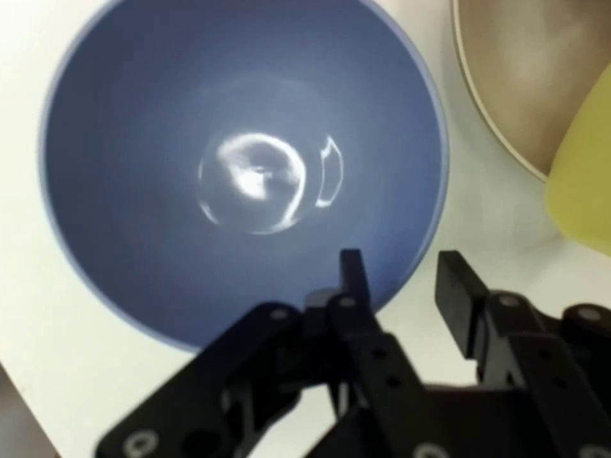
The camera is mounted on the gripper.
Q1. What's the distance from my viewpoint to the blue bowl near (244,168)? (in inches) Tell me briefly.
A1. 9.6 inches from the camera.

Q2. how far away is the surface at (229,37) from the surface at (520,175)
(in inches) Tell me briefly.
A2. 7.2 inches

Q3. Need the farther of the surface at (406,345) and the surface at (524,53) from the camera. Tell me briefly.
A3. Looks like the surface at (406,345).

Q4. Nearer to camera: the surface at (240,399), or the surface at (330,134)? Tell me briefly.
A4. The closer one is the surface at (240,399).

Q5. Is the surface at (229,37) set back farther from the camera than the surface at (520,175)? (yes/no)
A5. No.

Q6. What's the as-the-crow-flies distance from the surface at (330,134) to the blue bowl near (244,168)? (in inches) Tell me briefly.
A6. The distance is about 1.9 inches.

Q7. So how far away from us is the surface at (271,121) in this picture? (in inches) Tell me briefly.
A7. I'd say 9.4 inches.

